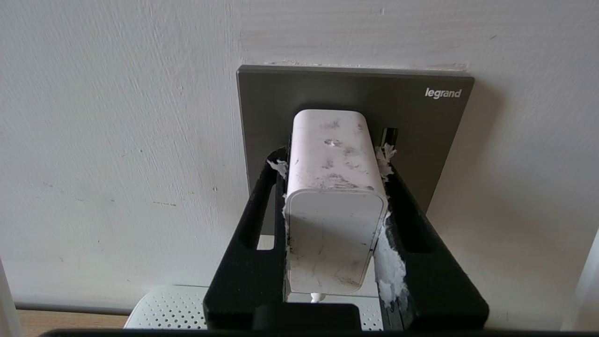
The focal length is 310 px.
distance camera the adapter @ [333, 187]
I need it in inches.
Roughly 3 inches.

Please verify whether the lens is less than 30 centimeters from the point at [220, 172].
Yep.

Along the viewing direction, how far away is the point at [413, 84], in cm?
Roughly 11 centimeters.

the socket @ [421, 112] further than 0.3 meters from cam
Nope.

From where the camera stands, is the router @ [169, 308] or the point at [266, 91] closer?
The point at [266, 91].

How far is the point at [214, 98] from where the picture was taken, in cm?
Roughly 13 centimeters.

